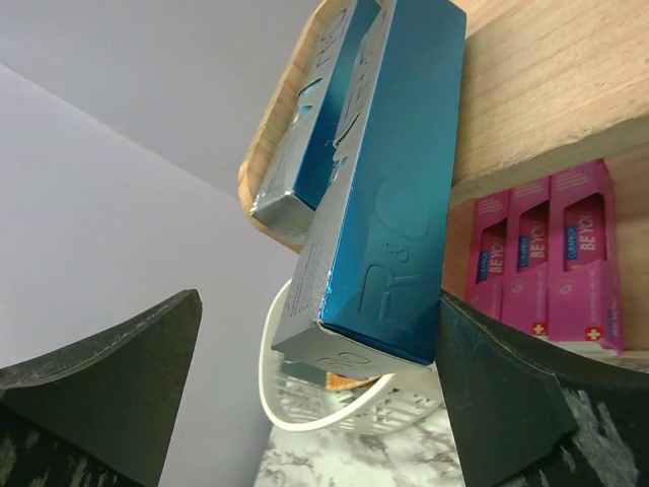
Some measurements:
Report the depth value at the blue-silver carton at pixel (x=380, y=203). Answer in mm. About 142 mm.
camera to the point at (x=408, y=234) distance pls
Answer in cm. About 14.1 cm.
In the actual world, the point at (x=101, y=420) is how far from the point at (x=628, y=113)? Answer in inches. About 6.7 in.
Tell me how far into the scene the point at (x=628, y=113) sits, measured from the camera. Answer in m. About 0.125 m.
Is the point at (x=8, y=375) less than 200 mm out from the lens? Yes.
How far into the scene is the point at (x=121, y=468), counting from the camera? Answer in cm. About 9.2 cm.
